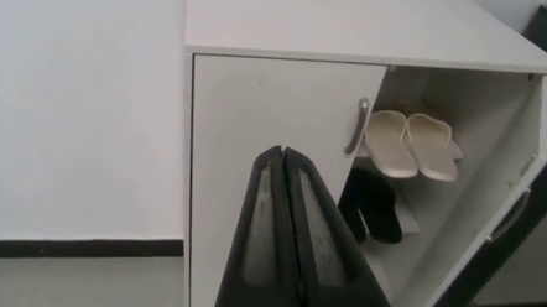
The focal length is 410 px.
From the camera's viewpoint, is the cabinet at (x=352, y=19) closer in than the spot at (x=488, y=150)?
yes
